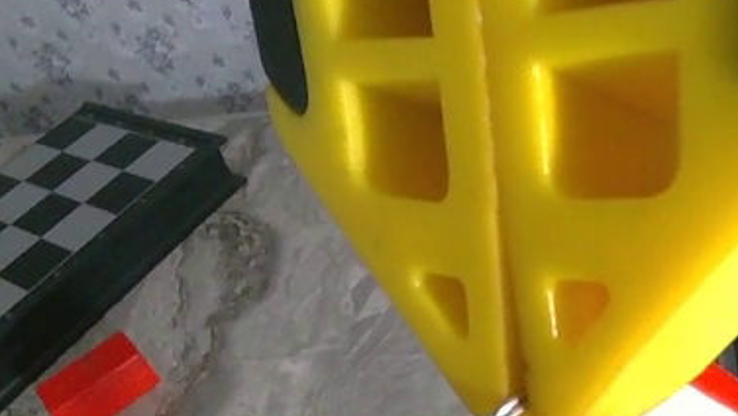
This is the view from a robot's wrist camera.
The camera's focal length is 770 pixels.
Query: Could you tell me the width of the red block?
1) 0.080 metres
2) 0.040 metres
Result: 2
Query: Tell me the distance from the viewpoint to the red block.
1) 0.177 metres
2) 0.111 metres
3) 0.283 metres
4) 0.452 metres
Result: 4
